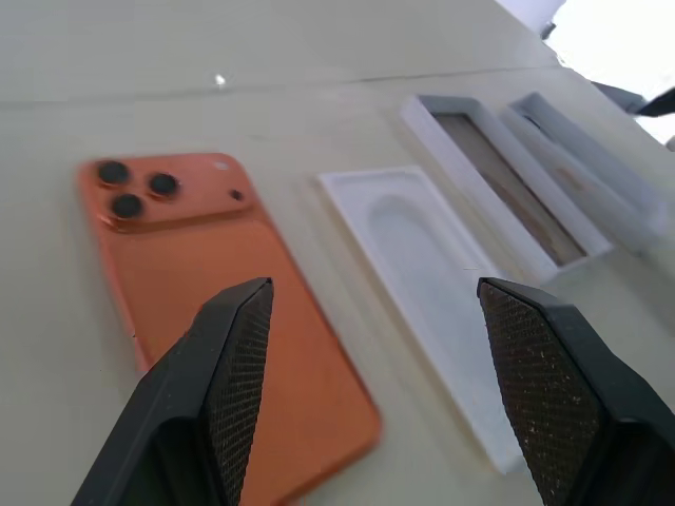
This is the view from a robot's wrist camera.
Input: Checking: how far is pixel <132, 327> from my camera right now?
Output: 0.149 metres, roughly.
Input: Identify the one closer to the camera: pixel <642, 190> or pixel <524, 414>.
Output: Pixel <524, 414> is in front.
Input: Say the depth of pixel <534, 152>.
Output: It's roughly 0.393 metres from the lens.
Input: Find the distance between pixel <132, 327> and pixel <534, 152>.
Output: Approximately 0.377 metres.
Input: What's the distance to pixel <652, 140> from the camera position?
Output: Approximately 0.622 metres.
